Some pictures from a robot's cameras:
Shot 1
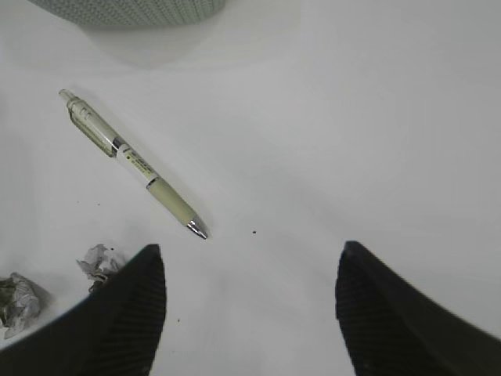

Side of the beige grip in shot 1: left.
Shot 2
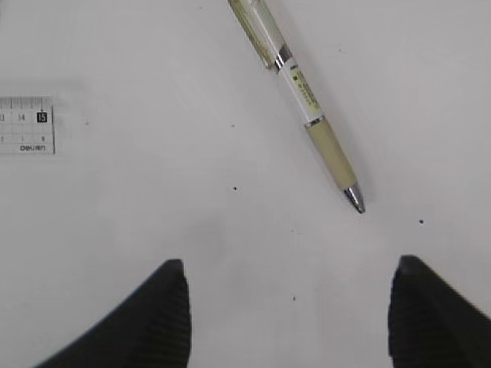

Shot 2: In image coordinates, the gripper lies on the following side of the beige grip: left.
